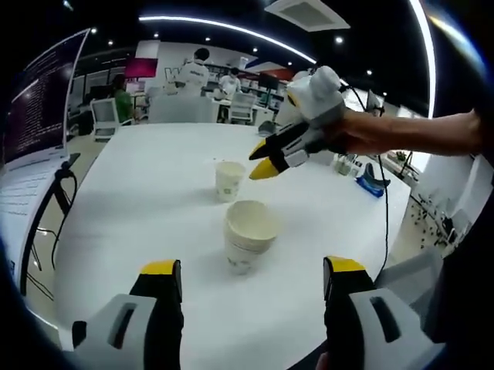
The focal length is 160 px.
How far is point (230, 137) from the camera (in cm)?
88.7
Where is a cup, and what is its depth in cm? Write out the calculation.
Position in the image: (230, 173)
Opposite edges: (215, 181), (240, 181)
Size in pixels = 240 - 215 = 25 px
Actual size ≈ 6.1 cm
Depth = focal length × actual size / size in pixels = 160 × 6.1 / 25 = 39.0 cm
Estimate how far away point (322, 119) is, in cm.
20.2
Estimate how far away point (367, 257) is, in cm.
32.3
